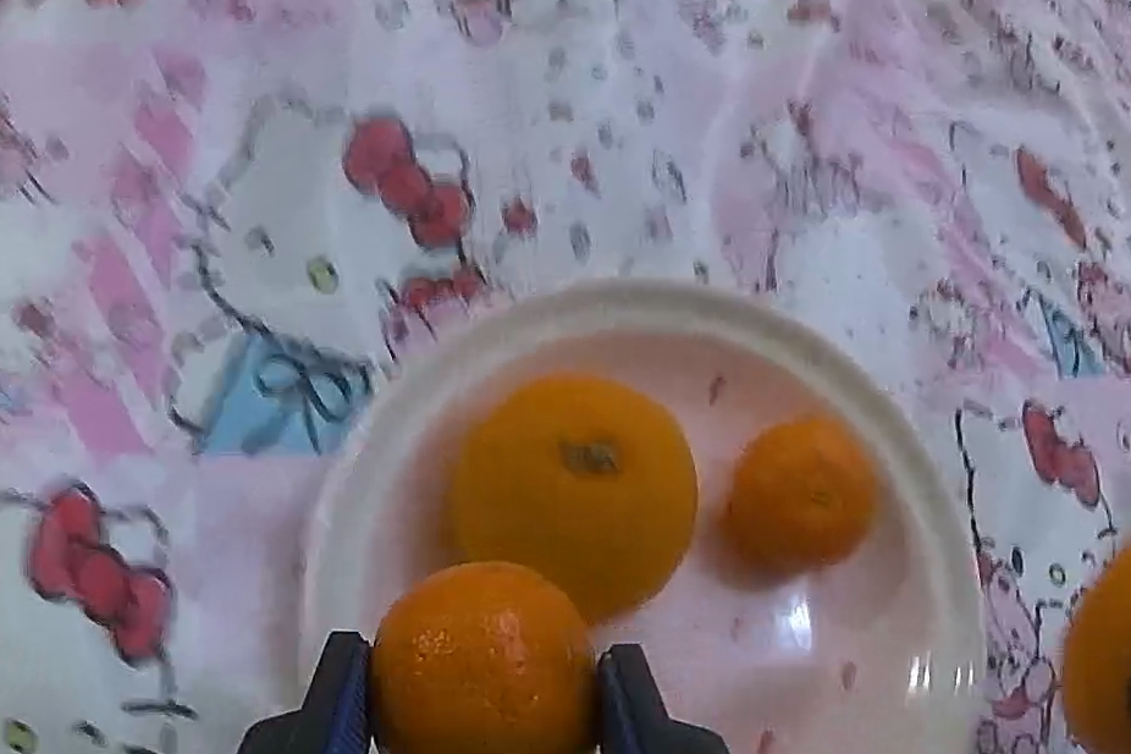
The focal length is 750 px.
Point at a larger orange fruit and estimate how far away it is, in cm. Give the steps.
Position in the image: (573, 490)
Opposite edges: (463, 433), (689, 546)
Apparent span = √((689 - 463)² + (546 - 433)²) = 253 px
Actual span ≈ 6.1 cm
Depth = focal length · actual span / apparent span = 750 · 6.1 / 253 = 18.1 cm
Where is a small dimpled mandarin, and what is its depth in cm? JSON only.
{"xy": [485, 688], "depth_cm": 10.4}
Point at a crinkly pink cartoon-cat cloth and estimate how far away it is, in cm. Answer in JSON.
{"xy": [112, 240], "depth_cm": 20.5}
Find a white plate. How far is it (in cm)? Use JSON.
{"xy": [949, 545], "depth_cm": 20.5}
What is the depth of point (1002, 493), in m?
0.222
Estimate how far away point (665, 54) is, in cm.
26.8
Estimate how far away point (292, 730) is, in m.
0.092
